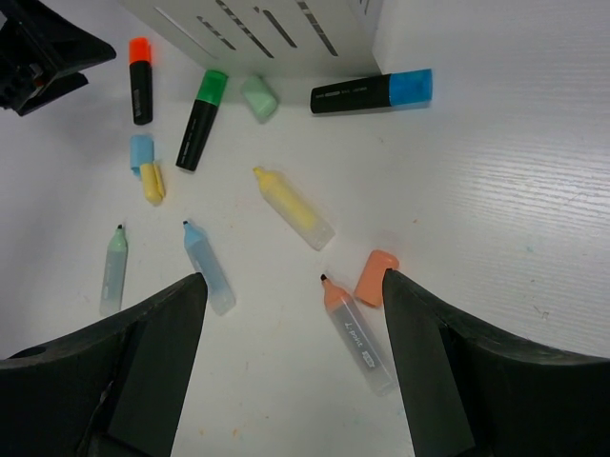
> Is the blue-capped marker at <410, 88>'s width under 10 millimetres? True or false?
False
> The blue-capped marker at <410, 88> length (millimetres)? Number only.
104
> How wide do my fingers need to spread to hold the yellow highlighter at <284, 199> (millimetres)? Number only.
24
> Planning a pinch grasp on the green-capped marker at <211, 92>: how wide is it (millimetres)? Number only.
24
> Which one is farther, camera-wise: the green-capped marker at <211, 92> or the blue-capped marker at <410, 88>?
green-capped marker
